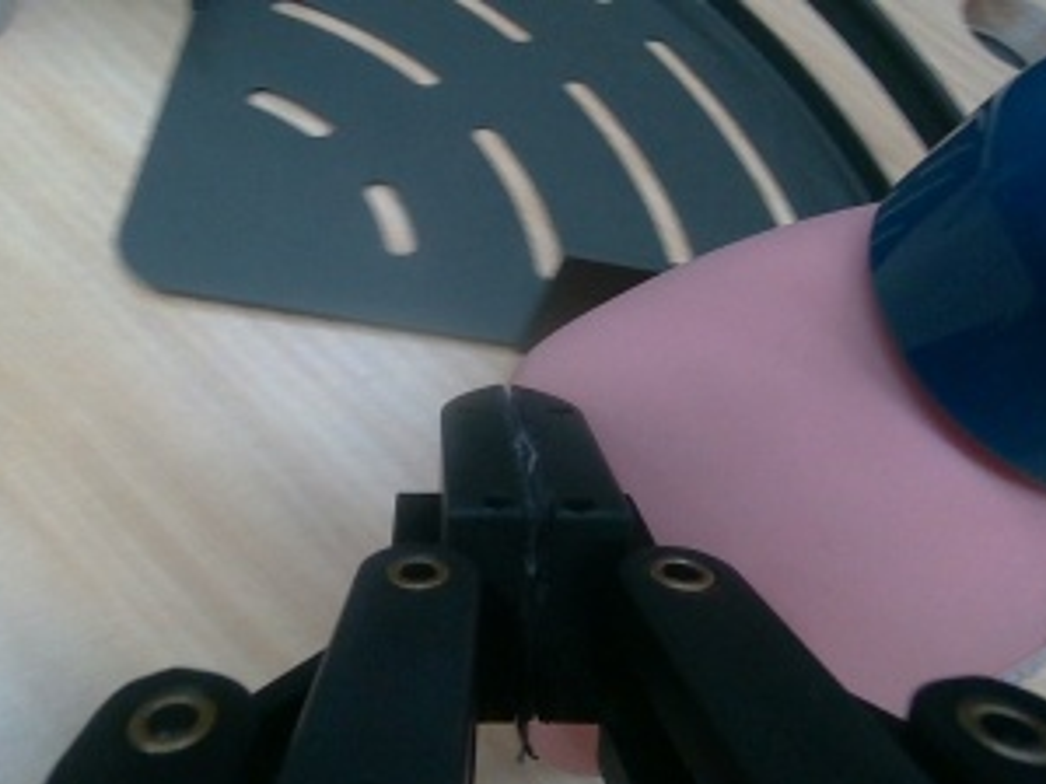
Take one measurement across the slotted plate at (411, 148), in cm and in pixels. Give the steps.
Actual size ≈ 21.3 cm
Edges: (145, 171), (855, 171)
Size in pixels = 855 - 145 = 710 px
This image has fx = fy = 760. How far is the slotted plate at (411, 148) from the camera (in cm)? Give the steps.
Distance from the camera = focal length * actual size / size in pixels = 760 * 21.3 / 710 = 22.8 cm
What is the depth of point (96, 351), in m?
0.176
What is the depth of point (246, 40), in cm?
22.6
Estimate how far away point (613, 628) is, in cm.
7.6
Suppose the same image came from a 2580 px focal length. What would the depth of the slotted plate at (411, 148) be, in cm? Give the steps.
Distance from the camera = focal length * actual size / size in pixels = 2580 * 21.3 / 710 = 77.4 cm
